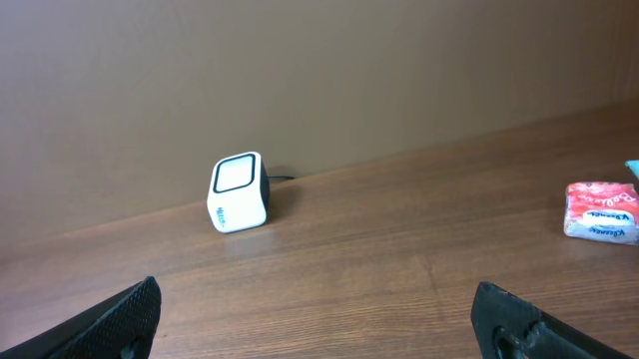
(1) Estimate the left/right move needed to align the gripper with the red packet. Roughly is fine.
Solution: Roughly 285 millimeters to the right.
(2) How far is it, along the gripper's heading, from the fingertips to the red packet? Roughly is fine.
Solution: Around 209 millimeters forward.
